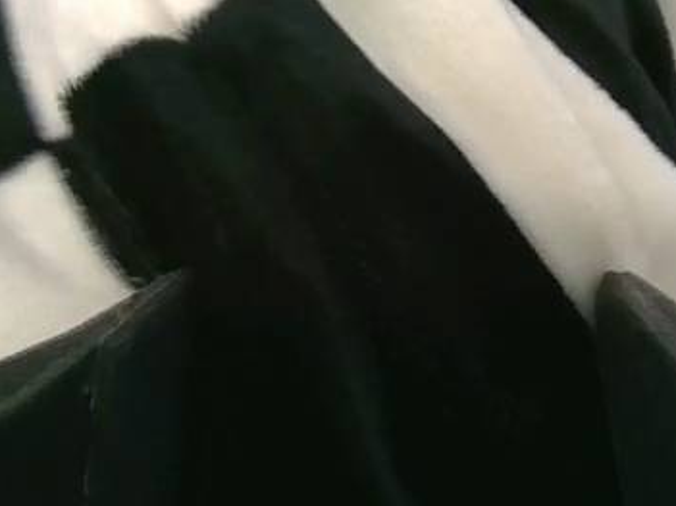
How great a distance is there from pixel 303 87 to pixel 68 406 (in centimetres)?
6.7

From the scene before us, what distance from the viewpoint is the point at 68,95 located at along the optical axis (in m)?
0.161

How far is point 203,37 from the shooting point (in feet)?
0.492

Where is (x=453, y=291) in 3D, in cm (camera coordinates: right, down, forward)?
(2.0, 0.6, 14.0)

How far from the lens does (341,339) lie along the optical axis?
13.7 centimetres

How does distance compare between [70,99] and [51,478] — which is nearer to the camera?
[51,478]

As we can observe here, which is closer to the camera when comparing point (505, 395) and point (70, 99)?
point (505, 395)

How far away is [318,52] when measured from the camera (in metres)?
0.142

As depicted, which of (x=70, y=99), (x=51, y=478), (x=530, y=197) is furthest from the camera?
(x=70, y=99)

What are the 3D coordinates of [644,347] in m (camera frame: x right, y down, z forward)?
(0.043, 0.013, 0.114)

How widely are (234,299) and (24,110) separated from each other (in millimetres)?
61

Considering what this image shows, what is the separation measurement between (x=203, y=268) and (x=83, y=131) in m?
0.036

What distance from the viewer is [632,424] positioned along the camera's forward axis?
0.122m

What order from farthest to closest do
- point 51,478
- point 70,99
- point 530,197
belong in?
point 70,99
point 530,197
point 51,478

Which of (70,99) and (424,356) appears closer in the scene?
(424,356)

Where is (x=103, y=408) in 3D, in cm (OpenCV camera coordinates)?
(-2.8, 1.9, 10.7)

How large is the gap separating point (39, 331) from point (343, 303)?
5.6 centimetres

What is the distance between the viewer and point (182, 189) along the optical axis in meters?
0.147

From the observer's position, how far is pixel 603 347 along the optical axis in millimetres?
139

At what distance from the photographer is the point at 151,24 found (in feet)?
0.510

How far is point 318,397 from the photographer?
0.138 metres

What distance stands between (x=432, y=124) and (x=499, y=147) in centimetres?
1.2

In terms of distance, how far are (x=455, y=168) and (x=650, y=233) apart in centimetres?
3.6
